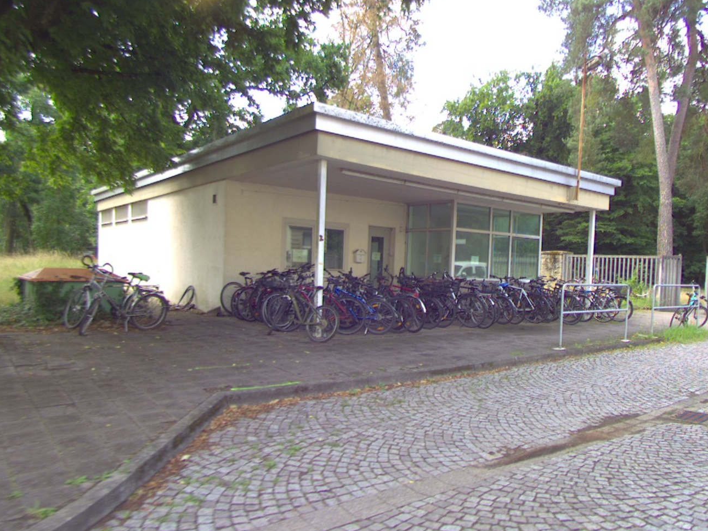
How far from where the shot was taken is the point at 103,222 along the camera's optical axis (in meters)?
22.5

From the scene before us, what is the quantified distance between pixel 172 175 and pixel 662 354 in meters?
12.7

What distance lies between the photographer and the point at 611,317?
14385 mm

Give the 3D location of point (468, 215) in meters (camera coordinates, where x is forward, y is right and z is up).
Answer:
(18.54, 3.93, 1.66)

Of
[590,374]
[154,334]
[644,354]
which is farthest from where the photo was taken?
[644,354]

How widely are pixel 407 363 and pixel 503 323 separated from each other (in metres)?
5.73

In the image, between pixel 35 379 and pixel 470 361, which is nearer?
pixel 35 379

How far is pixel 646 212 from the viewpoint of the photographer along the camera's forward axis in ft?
178

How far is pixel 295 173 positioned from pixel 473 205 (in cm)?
593

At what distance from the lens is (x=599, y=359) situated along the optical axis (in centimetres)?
918

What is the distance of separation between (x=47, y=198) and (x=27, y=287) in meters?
33.2

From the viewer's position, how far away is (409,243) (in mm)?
15813

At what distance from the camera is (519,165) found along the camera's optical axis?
12.2m

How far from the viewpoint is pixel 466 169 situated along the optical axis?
11313 mm

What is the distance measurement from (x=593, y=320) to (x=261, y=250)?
28.9ft

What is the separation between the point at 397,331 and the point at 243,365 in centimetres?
416

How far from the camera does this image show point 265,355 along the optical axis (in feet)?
25.1

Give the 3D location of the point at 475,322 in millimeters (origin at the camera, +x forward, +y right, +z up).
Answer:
(12082, 2740, -1225)

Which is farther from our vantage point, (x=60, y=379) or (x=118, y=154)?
(x=118, y=154)

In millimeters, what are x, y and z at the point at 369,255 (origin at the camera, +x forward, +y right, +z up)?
(15142, 441, 247)

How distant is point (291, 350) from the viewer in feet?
26.5

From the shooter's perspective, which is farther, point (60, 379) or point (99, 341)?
point (99, 341)

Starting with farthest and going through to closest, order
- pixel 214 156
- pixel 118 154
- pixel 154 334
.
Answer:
pixel 118 154 → pixel 214 156 → pixel 154 334
